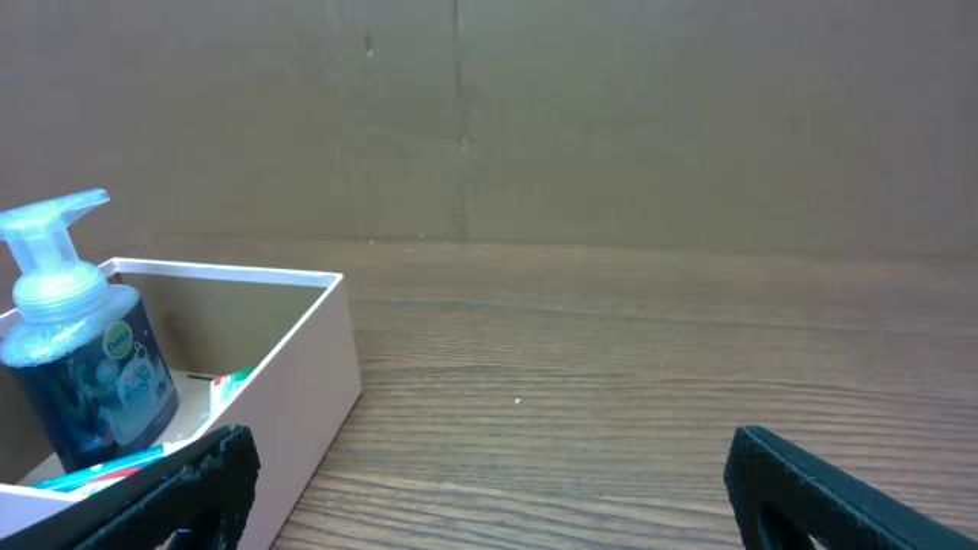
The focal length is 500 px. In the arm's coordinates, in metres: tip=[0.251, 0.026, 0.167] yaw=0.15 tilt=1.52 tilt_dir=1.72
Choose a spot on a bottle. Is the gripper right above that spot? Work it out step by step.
Bottle: at (80, 350)
Where the gripper would land: below the image
Error right in the image ≈ -0.236 m
Error up in the image ≈ 0.159 m
Image right, in the arm's axes = (cos(yaw), sin(yaw)) = (cos(0.15), sin(0.15)) = (0.989, 0.149)
Image up, in the arm's axes = (-sin(yaw), cos(yaw)) = (-0.149, 0.989)
Move = error right × image right + error up × image up = -0.236 × (0.989, 0.149) + 0.159 × (-0.149, 0.989) = (-0.257, 0.122) m
Target = tip + move = (0.251, 0.026) + (-0.257, 0.122) = (-0.006, 0.148) m
Distance to move = √((-0.257)² + 0.122²) = 0.284 m
Lined up (within 0.02 m)? 0.284 ≥ 0.02, so no
